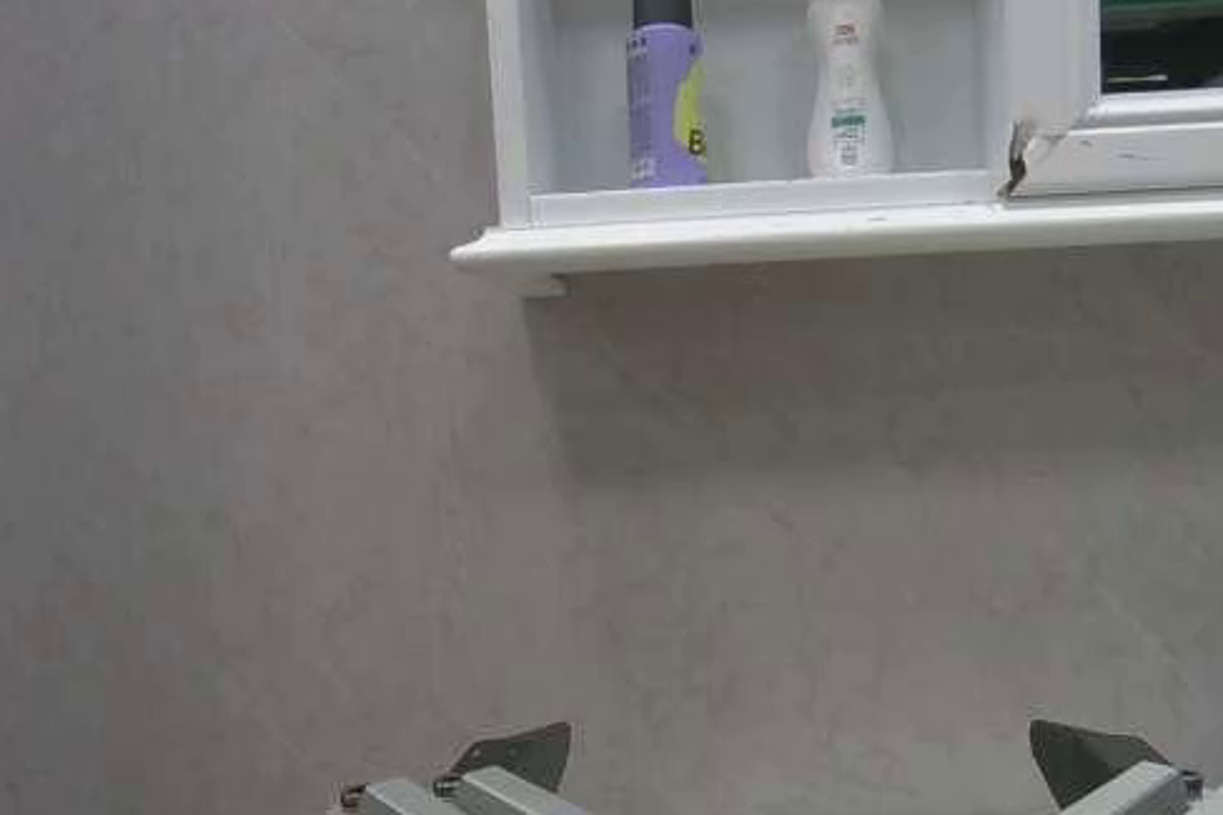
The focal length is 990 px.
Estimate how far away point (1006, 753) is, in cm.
65.4
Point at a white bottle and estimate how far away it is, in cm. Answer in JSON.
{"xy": [845, 53], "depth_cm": 55.8}
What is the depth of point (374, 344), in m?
0.664
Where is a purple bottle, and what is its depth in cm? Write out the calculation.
Location: (662, 84)
Edges: (630, 82), (693, 80)
Span in the image = sqrt((693 - 630)^2 + (82 - 80)^2) = 63 px
Physical span ≈ 3.5 cm
Depth = focal length * physical span / span in the image = 990 * 3.5 / 63 = 55.0 cm
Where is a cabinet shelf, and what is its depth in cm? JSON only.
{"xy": [773, 226], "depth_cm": 51.6}
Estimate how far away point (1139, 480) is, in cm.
62.7
